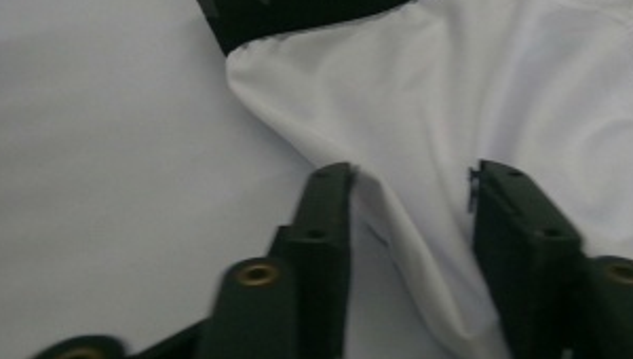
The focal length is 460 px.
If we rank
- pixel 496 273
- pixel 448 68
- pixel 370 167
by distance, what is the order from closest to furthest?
1. pixel 496 273
2. pixel 370 167
3. pixel 448 68

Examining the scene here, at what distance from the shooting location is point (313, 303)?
72mm

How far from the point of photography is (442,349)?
0.309 ft

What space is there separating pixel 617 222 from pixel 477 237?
32mm

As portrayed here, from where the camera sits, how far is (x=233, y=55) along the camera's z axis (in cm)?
13.4

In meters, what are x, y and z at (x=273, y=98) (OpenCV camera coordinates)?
(-0.011, -0.022, 0.124)

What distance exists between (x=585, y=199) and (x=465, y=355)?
4.3 centimetres

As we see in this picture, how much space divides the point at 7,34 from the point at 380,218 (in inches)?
5.76

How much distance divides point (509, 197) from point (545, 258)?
0.015 metres

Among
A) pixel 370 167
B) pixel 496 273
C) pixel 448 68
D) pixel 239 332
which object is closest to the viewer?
pixel 239 332

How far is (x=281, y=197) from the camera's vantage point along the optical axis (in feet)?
0.397

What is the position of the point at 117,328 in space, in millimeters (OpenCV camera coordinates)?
(-46, 35, 112)

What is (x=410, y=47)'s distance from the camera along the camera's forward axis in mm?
132

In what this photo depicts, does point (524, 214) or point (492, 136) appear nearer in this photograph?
point (524, 214)

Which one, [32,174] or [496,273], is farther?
[32,174]

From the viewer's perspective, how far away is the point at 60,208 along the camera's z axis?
130 mm

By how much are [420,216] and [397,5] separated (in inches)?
3.20

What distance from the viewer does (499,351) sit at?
0.082m

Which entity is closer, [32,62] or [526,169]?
[526,169]

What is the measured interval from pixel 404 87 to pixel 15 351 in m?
0.112

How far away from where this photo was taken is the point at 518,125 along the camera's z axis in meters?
0.108

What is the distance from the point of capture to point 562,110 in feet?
0.357

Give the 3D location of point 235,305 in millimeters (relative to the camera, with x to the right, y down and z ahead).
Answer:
(-11, 17, 63)
